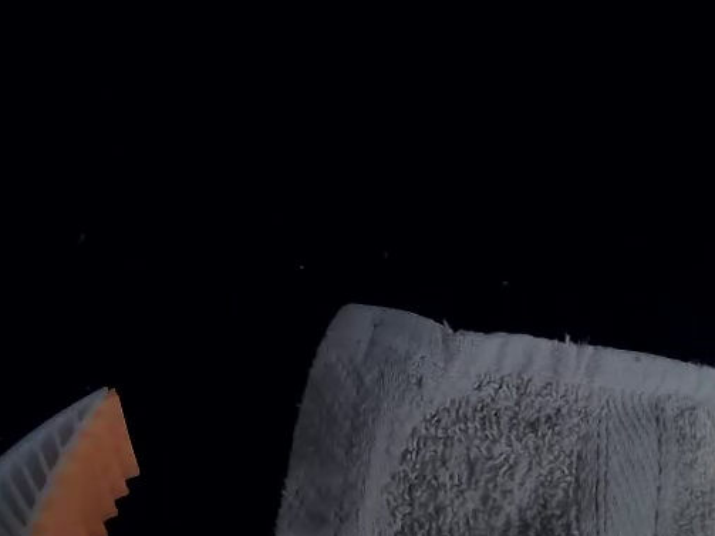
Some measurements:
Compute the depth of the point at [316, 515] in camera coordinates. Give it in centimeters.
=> It's roughly 14 centimeters from the lens.
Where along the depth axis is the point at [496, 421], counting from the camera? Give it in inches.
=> Depth: 6 inches.
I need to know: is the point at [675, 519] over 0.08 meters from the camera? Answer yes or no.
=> yes
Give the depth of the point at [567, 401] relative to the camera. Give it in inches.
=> The camera is 6 inches from the point at [567, 401].
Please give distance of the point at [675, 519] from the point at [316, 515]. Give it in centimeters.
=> The distance is about 8 centimeters.
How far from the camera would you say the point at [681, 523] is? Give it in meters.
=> About 0.16 meters.
